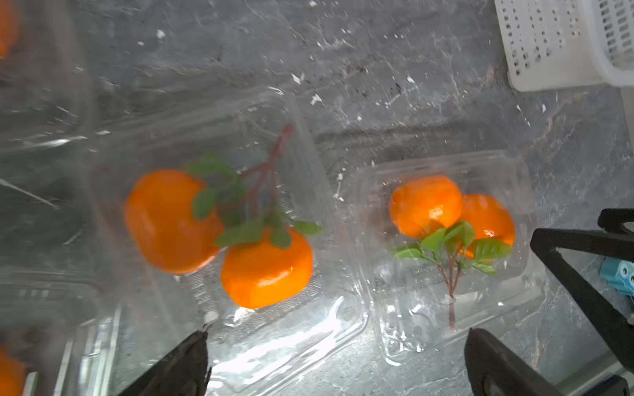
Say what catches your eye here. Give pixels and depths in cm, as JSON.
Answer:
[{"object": "white basket", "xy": [535, 37], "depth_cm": 26.4}]

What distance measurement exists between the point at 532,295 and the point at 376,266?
21.6cm

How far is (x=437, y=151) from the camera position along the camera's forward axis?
0.28 metres

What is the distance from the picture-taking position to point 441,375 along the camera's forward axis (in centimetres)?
26.2

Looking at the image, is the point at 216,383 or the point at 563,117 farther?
the point at 563,117

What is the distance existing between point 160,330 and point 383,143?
0.24 metres

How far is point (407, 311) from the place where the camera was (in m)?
0.26

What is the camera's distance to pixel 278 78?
247 mm

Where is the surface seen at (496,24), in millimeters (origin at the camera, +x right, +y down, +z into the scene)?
(229, -207, 320)

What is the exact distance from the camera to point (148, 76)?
0.22 metres

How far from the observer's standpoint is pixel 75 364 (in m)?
0.20

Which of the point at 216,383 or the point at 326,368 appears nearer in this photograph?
the point at 216,383

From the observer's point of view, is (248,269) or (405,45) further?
(405,45)

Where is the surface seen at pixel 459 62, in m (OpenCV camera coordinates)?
(0.169, -0.150, 0.301)

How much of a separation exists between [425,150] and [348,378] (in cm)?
22.6

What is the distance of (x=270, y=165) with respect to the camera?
238 mm

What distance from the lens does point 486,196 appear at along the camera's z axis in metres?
0.22

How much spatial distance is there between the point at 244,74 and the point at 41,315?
21.9cm
